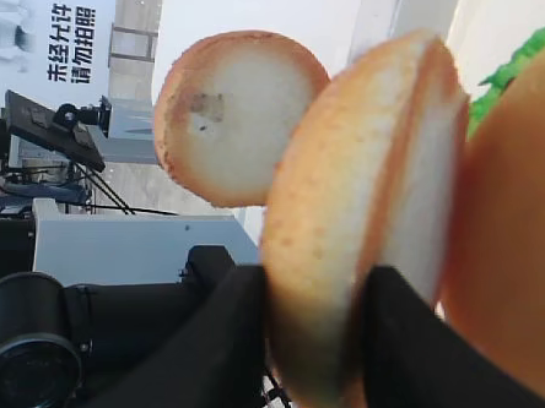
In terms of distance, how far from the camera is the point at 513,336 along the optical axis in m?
0.148

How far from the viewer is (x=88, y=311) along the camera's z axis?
0.442 meters

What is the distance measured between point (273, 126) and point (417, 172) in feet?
0.609

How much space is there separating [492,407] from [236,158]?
0.808 ft

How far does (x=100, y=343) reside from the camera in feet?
1.424

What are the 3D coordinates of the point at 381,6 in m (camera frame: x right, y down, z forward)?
(0.047, -0.086, 0.256)

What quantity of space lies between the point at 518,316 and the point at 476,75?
4.92 inches

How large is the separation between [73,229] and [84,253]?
0.040 m

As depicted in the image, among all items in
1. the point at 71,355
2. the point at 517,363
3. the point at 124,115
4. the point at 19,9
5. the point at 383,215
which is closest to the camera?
the point at 383,215

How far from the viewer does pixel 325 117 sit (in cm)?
11.6

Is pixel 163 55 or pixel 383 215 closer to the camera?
pixel 383 215

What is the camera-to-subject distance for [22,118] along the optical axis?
1.112m

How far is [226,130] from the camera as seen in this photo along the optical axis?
0.984 ft

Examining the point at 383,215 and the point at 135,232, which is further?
the point at 135,232

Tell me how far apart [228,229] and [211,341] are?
0.928m

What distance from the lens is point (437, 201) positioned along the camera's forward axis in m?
0.140

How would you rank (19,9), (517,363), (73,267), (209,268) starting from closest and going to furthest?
(517,363)
(209,268)
(73,267)
(19,9)

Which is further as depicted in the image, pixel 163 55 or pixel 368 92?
pixel 163 55

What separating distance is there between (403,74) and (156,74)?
0.591 metres

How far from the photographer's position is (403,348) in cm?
8.6

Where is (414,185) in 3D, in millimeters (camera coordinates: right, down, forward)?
(30, -4, 127)

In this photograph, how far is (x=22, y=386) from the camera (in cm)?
40.3

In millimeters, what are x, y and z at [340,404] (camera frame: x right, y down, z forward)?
(13, 38, 114)
